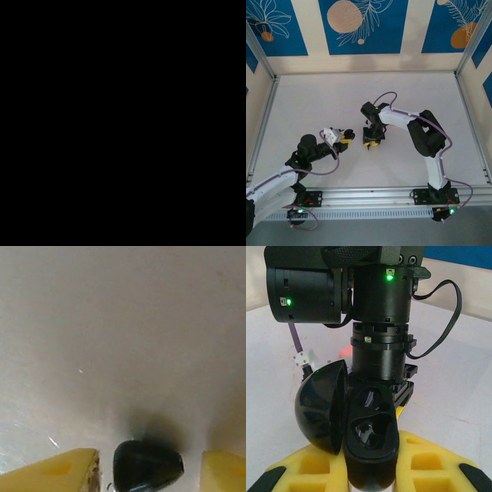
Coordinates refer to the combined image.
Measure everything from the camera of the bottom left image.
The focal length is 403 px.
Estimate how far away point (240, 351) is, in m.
0.07
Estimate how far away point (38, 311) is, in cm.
8.2
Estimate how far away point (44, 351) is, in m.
0.09
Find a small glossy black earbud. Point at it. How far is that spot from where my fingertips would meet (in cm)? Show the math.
Where the fingertips would meet: at (150, 468), depth ≈ 9.4 cm
Small glossy black earbud: at (147, 471), depth ≈ 8.8 cm
Ahead = object depth - fingertip depth = 8.8 - 9.4 = -0.6 cm
Right of the fingertips ≈ -0.1 cm
Down from the fingertips ≈ -0.2 cm
Distance = √(ahead² + right² + down²) = √((-0.6)² + (-0.1)² + (-0.2)²) = 0.6 cm
